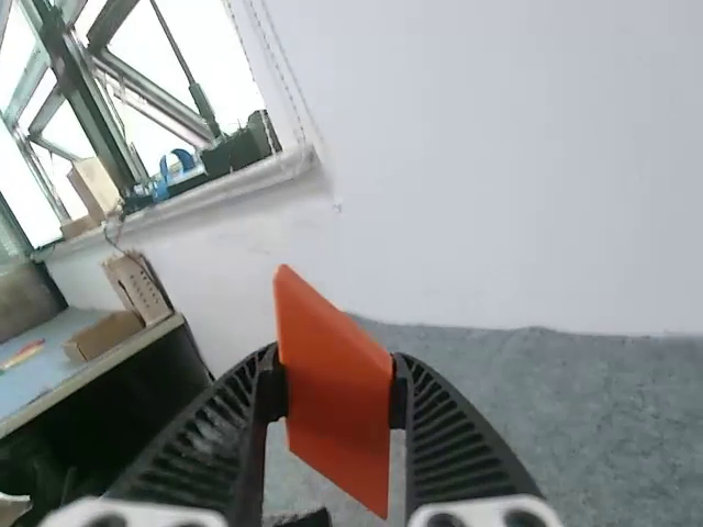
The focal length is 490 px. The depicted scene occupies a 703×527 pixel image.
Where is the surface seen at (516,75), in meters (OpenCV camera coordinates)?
(0.141, -0.172, 0.452)

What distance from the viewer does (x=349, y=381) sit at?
4.90 inches

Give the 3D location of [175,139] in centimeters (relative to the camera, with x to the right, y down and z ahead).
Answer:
(-42.3, -28.1, 112.5)

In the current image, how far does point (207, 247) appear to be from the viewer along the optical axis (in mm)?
1026

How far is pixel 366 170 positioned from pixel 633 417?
39.9cm

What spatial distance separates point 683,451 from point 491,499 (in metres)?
0.348

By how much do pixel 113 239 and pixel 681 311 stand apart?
4.337ft

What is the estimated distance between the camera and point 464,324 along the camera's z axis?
642 millimetres

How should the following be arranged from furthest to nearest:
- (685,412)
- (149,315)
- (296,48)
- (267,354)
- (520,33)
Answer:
(149,315), (296,48), (520,33), (685,412), (267,354)

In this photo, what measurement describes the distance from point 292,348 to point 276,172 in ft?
2.103

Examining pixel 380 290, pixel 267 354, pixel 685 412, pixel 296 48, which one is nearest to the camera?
pixel 267 354

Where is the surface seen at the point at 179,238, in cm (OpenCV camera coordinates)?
(-39.9, -5.5, 108.4)

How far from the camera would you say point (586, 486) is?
0.351 metres

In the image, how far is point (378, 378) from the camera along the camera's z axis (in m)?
0.123

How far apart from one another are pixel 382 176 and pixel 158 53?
669 mm

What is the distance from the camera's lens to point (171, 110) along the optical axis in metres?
1.080

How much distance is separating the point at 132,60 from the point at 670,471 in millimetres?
1181

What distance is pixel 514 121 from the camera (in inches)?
18.69

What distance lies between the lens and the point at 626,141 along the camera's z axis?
0.420 meters

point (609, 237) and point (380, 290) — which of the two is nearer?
point (609, 237)

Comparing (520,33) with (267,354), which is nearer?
(267,354)

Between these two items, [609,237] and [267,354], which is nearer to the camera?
[267,354]

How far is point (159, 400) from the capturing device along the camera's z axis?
5.430 ft
